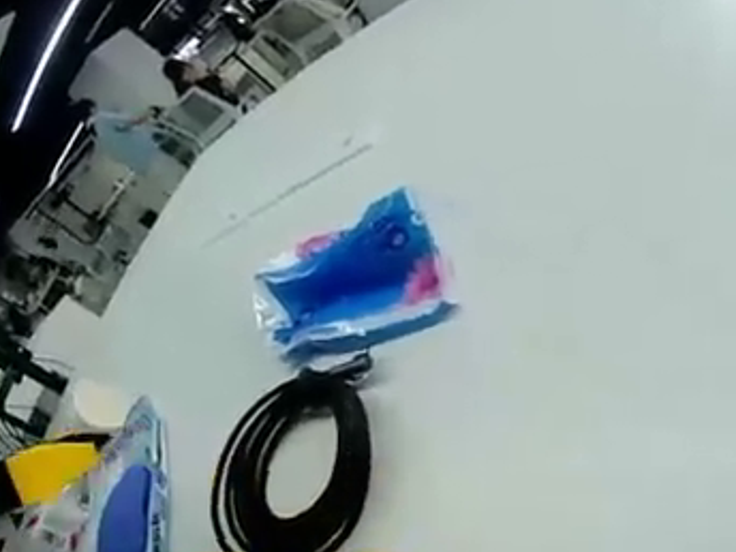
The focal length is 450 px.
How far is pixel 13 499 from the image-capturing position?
158 mm

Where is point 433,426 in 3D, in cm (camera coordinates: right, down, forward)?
(3.1, 6.7, 19.7)

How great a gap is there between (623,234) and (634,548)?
0.460 feet

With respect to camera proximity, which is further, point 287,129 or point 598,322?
point 287,129

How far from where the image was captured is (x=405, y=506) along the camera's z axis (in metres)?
0.18

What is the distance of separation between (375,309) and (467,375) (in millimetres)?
80

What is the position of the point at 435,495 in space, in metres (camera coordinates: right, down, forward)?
(0.031, 0.090, 0.173)

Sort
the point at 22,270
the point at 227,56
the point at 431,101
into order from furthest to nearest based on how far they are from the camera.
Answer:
the point at 22,270
the point at 227,56
the point at 431,101

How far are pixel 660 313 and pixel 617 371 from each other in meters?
0.03

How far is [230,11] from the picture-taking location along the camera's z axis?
10.121ft

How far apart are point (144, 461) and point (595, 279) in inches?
14.37

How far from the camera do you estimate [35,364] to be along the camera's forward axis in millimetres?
787

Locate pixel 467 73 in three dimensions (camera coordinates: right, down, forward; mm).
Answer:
(105, -204, 415)

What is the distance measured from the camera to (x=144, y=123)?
3319 millimetres

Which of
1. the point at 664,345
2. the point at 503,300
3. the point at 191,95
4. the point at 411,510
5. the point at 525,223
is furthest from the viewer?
the point at 191,95

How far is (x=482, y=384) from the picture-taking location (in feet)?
0.64

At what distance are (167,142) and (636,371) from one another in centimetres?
396.7

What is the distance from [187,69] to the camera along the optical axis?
9.494 feet

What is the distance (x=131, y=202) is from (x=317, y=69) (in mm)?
4390

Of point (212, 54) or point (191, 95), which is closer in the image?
point (191, 95)

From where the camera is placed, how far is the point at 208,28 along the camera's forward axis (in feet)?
10.36

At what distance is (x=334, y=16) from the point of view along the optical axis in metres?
2.47

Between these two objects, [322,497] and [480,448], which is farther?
[322,497]
